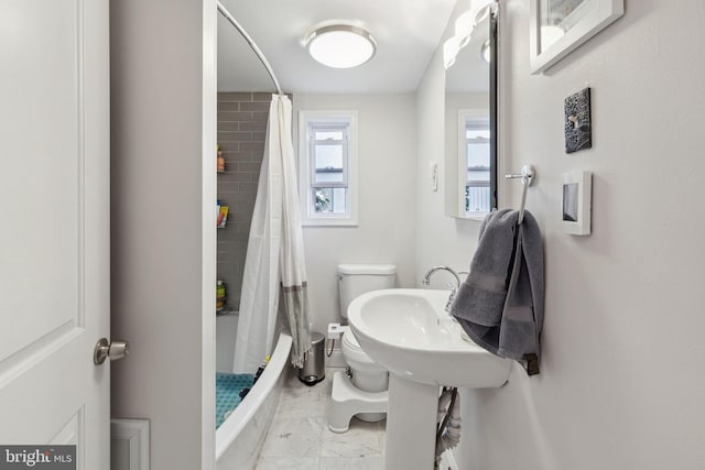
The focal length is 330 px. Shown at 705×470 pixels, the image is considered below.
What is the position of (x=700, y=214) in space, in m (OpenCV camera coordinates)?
(0.48, -0.03, 0.45)

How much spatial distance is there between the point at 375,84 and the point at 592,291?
226cm

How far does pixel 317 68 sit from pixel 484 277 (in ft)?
6.49

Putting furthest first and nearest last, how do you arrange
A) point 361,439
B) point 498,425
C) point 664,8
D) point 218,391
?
point 218,391, point 361,439, point 498,425, point 664,8

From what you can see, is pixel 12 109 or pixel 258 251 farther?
pixel 258 251

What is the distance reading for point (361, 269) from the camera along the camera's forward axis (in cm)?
259

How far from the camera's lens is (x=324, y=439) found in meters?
1.82

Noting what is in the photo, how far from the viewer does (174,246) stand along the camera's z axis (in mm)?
841

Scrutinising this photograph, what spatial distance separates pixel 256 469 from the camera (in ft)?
5.30

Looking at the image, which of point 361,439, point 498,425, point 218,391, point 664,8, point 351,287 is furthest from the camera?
point 351,287

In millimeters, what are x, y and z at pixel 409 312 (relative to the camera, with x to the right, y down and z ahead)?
(270, 367, 1554)

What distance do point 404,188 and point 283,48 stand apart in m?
1.35

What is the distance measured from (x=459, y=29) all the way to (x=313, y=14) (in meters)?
0.76

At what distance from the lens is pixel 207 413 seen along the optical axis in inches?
35.9

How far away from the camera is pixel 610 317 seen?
0.62 m

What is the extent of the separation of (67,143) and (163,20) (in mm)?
417

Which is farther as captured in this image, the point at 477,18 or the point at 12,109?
the point at 477,18

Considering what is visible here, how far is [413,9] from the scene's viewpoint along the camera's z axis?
1.65m

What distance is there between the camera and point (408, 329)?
4.93ft

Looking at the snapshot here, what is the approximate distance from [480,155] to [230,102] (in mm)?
2136

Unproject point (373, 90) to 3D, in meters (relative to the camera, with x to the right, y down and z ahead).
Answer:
(0.17, -1.16, 2.63)

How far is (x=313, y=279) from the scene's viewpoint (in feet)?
8.95

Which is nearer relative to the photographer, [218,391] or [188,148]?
[188,148]
